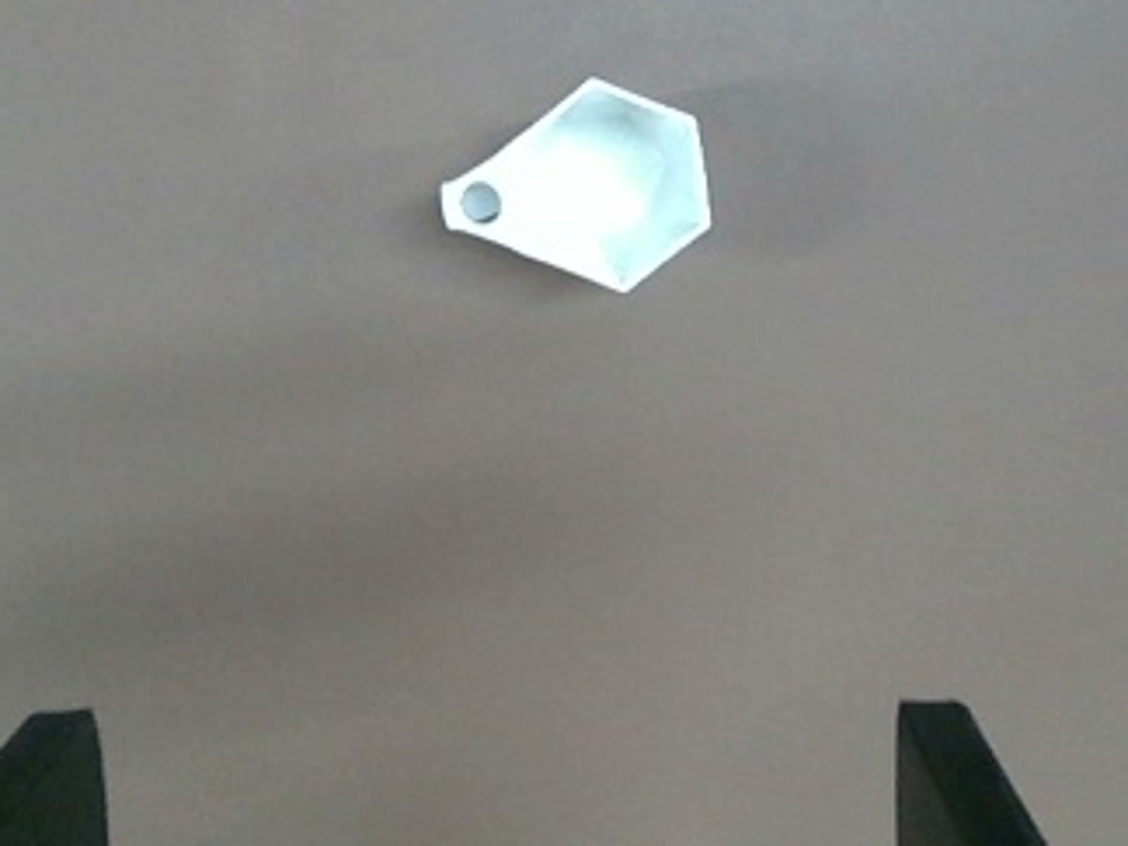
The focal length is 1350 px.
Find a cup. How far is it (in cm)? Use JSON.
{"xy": [604, 182], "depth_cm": 61.3}
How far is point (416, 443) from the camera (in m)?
0.663
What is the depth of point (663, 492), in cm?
66.4
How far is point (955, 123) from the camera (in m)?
0.642
